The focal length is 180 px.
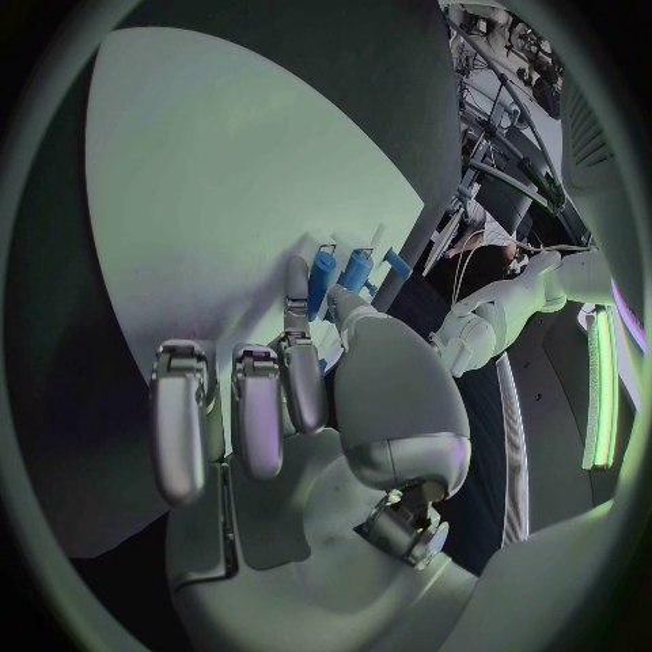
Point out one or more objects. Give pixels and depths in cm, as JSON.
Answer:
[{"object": "board", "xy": [204, 204], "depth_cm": 6.1}]

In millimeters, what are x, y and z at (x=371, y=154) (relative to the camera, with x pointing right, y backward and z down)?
(39, -115, -106)

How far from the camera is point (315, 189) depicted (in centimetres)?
10.1

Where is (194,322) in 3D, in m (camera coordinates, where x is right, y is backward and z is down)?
(-0.071, -0.089, -0.001)

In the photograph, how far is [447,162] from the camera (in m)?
0.251

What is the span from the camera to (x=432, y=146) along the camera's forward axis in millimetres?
176

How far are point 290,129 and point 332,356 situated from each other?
1.165 ft

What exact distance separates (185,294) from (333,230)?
0.111 m

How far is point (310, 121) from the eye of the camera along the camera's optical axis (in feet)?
0.230

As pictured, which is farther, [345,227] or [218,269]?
[345,227]

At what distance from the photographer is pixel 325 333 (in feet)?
0.898

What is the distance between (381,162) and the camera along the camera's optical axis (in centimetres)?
12.8

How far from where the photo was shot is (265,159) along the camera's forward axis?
69 millimetres

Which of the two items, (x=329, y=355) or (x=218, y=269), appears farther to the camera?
(x=329, y=355)

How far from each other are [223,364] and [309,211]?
0.360ft

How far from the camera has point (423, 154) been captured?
17.2 cm

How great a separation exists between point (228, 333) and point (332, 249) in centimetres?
8.8

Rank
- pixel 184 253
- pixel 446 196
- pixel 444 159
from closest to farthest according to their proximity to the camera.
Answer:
pixel 184 253
pixel 444 159
pixel 446 196
